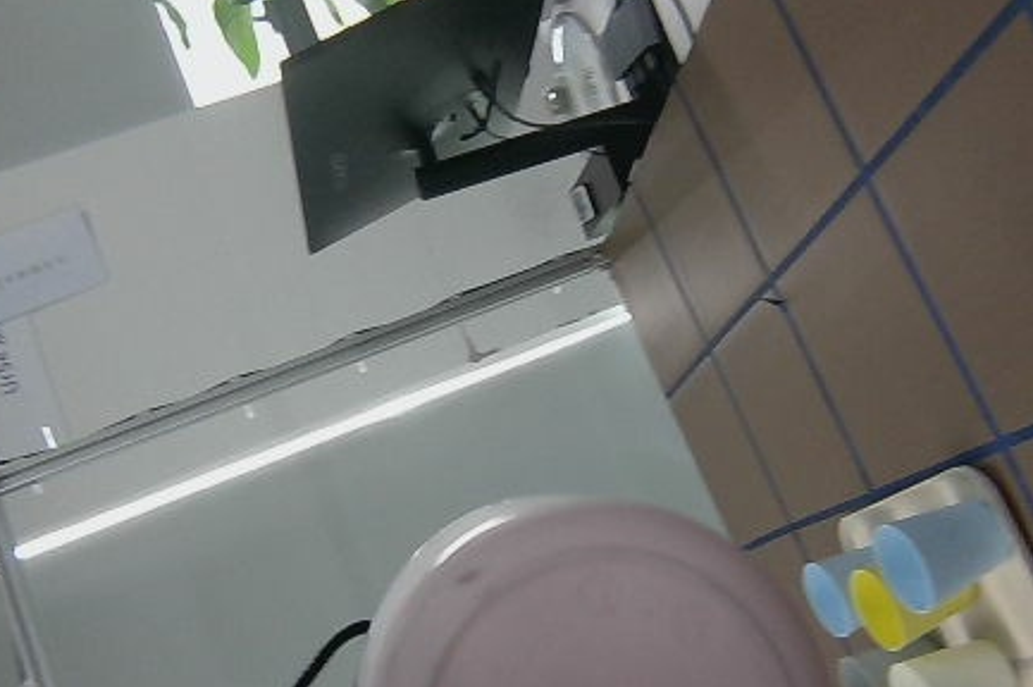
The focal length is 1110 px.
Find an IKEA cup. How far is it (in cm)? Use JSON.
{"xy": [938, 552], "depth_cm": 86.3}
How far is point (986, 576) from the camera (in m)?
0.94
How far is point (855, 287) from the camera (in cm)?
97.1
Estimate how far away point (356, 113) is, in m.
1.23
